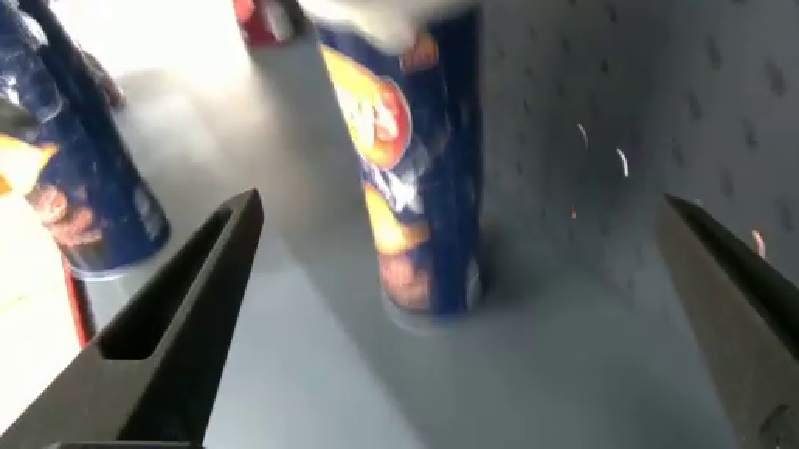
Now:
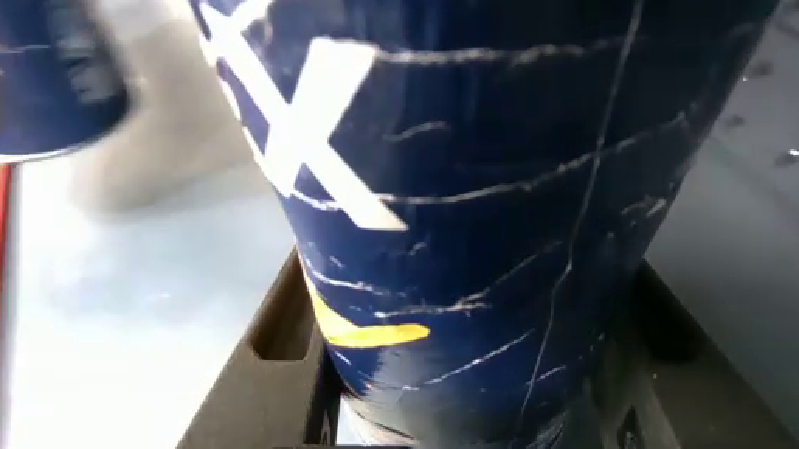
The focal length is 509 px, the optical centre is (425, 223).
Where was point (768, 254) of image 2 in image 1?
[547, 265]
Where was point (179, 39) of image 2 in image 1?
[174, 171]
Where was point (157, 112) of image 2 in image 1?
hidden
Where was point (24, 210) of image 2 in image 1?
[97, 305]
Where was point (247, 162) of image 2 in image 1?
hidden
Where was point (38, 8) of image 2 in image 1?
[129, 196]
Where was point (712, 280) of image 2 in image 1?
[517, 285]
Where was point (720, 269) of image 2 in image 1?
[522, 278]
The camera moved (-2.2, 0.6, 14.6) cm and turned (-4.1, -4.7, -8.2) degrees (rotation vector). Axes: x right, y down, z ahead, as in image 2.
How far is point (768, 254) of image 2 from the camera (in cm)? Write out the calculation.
In image 1: (547, 265)
Lens distortion: small
Without the rotation = (547, 265) rotated by (4.1, 4.7, 8.2) degrees = (587, 249)
Shift in x = 587 - 768 = -181 px
Pixels from centre = 587 - 425 = 162 px
Depth = (focal length · move right - pixels from centre · move ahead) / shift = (509 · (-2.2) - 162 · 14.6) / (-181) = (-1119.8 - 2365.2) / (-181) = -3485 / (-181) = 19.3 cm
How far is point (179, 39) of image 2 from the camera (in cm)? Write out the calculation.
In image 1: (174, 171)
Lens distortion: small
Without the rotation = (174, 171) rotated by (4.1, 4.7, 8.2) degrees = (233, 105)
Shift in y = 105 - 39 = 66 px
Pixels from centre = 105 - 223 = -118 px
Depth = (focal length · move down - pixels from centre · move ahead) / shift = (509 · 0.6 - (-118) · 14.6) / 66 = (305.4 - (-1722.8)) / 66 = 2028.2 / 66 = 30.7 cm
